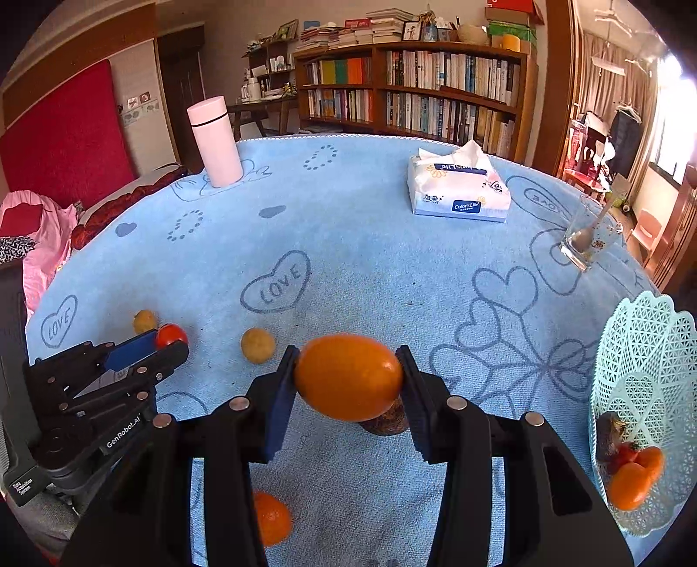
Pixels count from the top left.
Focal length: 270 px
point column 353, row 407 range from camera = 9.8 centimeters
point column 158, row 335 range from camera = 16.5 centimeters
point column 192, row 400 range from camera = 16.7 centimeters
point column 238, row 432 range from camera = 6.2 centimeters
